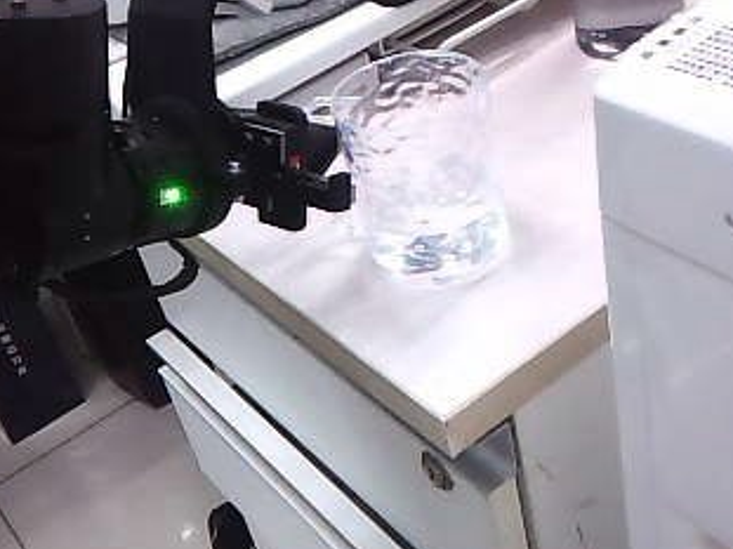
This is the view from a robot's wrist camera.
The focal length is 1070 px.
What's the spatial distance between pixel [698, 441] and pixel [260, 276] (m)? 0.320 metres
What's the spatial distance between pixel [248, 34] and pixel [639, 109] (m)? 0.441 metres
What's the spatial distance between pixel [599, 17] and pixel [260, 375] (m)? 0.328 metres
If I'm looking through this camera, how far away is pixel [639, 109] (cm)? 26.7 centimetres
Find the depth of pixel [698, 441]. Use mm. 315 millimetres
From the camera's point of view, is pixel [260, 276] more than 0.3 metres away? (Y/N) Y
